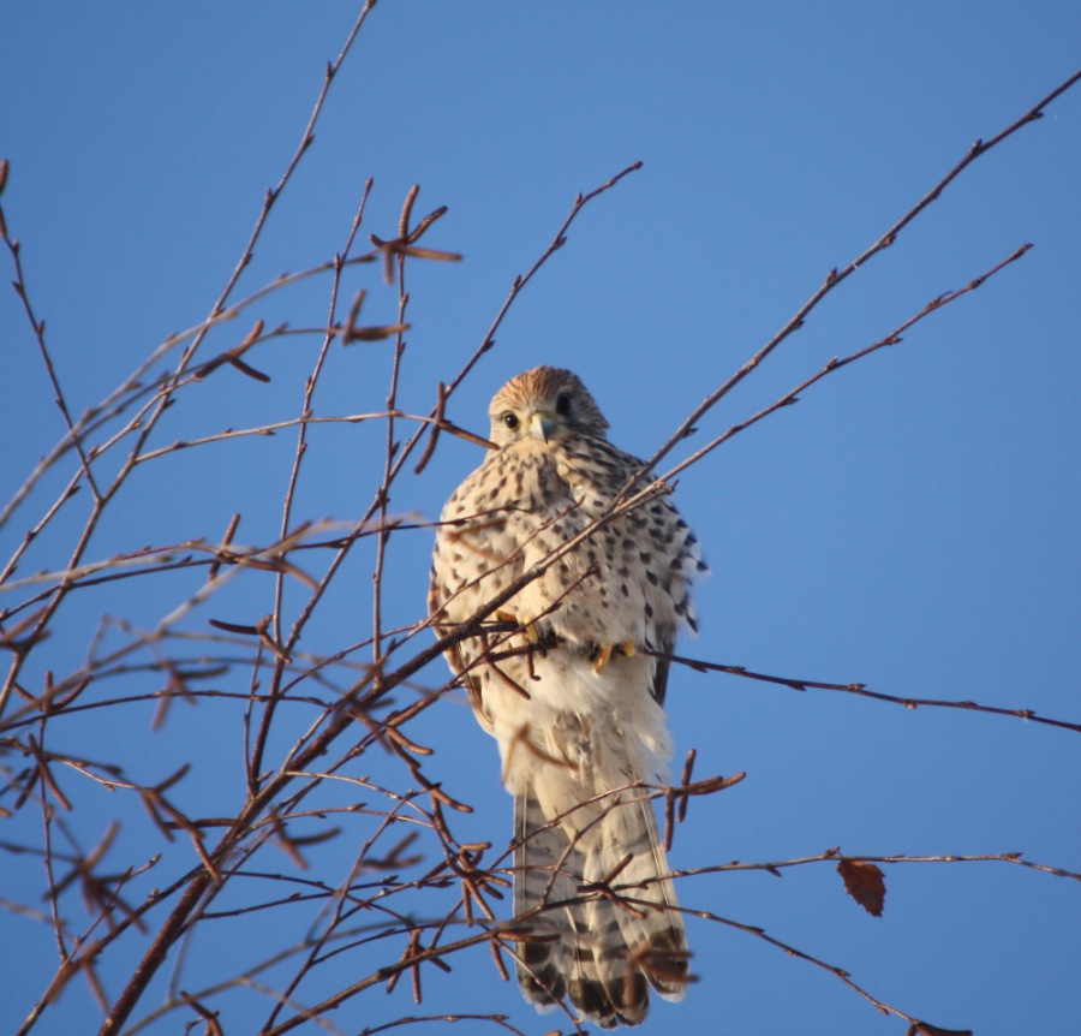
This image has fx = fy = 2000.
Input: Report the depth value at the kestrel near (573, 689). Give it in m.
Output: That's 0.945 m.
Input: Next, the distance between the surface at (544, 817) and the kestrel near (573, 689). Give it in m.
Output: ~0.064 m
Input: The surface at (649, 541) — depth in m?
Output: 0.944 m or so.
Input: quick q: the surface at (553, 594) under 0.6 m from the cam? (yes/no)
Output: no
